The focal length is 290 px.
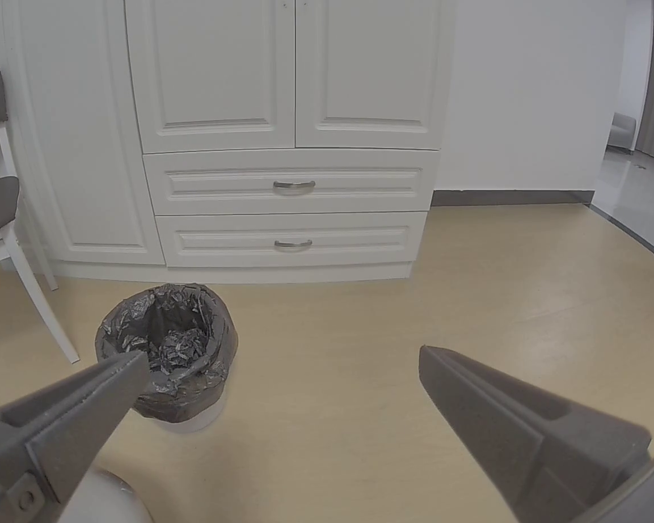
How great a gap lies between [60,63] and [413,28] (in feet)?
2.902

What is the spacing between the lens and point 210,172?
26.96 inches

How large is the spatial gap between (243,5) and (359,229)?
654 mm

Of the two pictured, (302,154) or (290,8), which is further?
(302,154)

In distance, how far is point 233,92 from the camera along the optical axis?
0.578 meters

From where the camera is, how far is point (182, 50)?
1.625ft

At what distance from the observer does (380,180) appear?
0.774 metres

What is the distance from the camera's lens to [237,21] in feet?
1.584

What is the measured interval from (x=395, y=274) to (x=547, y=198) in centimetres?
137.9

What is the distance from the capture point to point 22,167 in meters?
0.557

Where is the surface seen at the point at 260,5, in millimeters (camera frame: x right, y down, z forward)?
(-127, -543, 471)

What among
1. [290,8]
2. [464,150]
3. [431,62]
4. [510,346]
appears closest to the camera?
[290,8]

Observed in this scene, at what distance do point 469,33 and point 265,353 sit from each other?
144.2 centimetres

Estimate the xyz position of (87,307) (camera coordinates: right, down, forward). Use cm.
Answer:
(-74.0, 17.8, 74.7)

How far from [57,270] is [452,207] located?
5.965 feet

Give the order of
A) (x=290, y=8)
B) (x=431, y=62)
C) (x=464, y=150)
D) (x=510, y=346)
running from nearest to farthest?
(x=290, y=8), (x=431, y=62), (x=510, y=346), (x=464, y=150)

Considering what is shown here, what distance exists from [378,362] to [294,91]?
689mm

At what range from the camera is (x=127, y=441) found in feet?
1.613

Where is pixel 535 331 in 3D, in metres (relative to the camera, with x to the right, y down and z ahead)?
(0.647, 0.234, 0.838)

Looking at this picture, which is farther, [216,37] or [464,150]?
[464,150]

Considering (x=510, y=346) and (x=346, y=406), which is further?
(x=510, y=346)

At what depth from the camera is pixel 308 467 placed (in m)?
0.527

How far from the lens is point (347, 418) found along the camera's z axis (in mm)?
620
